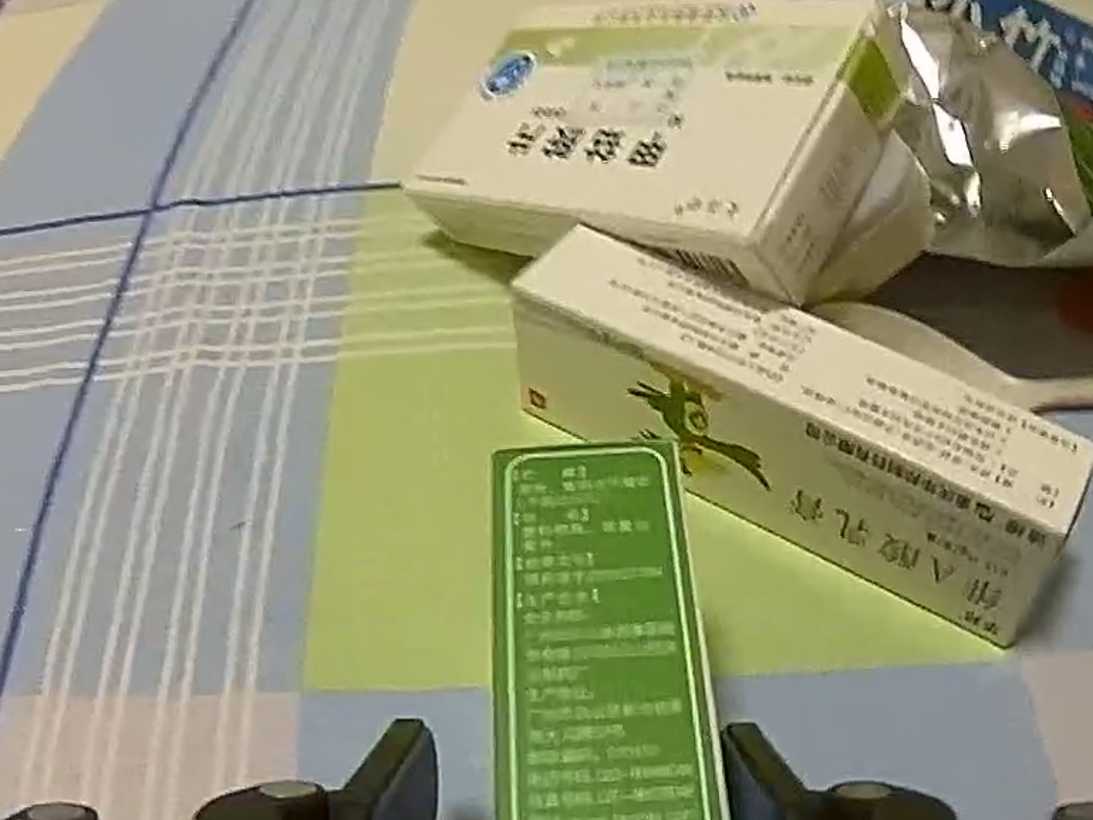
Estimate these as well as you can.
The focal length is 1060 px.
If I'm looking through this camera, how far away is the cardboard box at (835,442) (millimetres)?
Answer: approx. 200mm
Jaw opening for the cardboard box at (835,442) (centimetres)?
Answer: approx. 4.6cm
